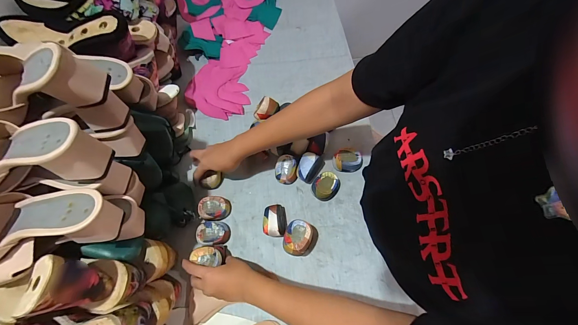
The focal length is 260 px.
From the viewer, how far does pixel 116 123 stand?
39.0cm

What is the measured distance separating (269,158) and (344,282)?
0.298 m

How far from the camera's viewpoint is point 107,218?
1.091 feet

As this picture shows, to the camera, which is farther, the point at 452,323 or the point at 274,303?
the point at 274,303

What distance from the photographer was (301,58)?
68.6 centimetres

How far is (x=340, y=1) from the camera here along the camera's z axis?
46.93 inches

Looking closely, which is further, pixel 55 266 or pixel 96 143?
pixel 96 143

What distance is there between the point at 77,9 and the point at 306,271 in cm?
66.1

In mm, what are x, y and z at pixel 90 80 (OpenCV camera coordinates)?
(-239, -100, 311)

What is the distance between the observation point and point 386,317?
0.309 m

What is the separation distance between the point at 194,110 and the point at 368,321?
1.874ft

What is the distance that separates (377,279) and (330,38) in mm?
597

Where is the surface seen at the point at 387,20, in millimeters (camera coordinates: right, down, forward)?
(528, -762, 1383)

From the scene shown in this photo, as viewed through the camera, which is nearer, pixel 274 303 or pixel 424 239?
pixel 424 239

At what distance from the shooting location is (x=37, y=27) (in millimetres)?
462

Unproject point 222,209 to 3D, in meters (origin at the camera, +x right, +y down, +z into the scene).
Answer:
(-0.139, 0.099, 0.537)

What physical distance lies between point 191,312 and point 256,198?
251 mm

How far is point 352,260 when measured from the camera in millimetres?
517

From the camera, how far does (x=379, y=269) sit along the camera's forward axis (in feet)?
1.652

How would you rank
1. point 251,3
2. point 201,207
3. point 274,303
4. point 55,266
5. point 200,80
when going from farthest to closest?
point 251,3 > point 200,80 > point 201,207 > point 274,303 > point 55,266

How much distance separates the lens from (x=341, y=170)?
1.893ft

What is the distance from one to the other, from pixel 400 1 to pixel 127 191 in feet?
4.872

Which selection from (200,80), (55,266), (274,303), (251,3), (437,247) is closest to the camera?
(437,247)
